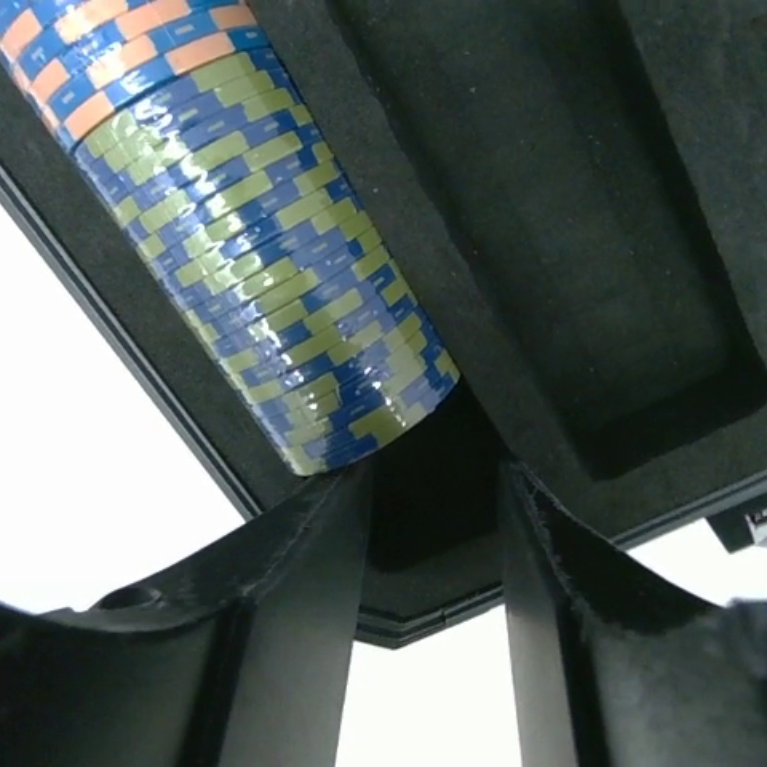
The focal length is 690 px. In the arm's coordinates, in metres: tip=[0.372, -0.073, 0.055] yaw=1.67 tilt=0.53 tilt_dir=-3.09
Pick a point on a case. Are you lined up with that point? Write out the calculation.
Case: pixel (756, 216)
Spot straight below the gripper: (431, 468)
Gap right in the picture ≈ 0.058 m
Gap up in the picture ≈ 0.056 m
Picture right, in the arm's axes = (cos(yaw), sin(yaw)) = (cos(1.67), sin(1.67)) = (-0.099, 0.995)
Picture up, in the arm's axes = (-sin(yaw), cos(yaw)) = (-0.995, -0.099)
Move = gap right * picture right + gap up * picture up = 0.058 * (-0.099, 0.995) + 0.056 * (-0.995, -0.099) = (-0.061, 0.052) m
New position = tip + move = (0.372, -0.073) + (-0.061, 0.052) = (0.311, -0.021) m
Distance to move = sqrt((-0.061)^2 + 0.052^2) = 0.080 m
Lined up (within 0.02 m)? 0.080 >= 0.02, so no
